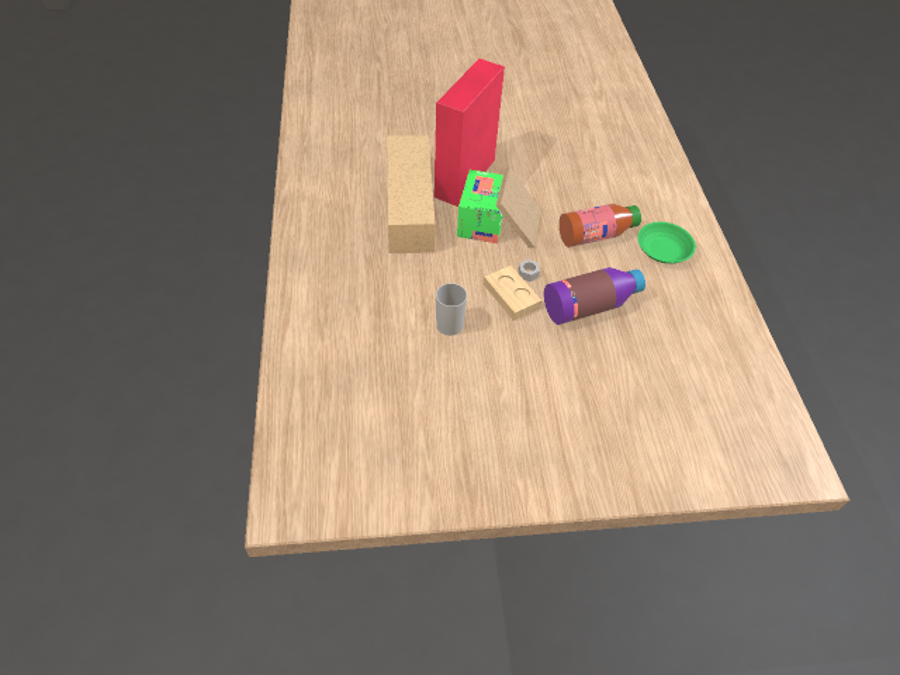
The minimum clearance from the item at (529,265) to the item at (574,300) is 0.040 m.
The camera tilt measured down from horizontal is 52 deg.
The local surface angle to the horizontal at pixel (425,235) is 90 deg.
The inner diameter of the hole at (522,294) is 0.021 m.
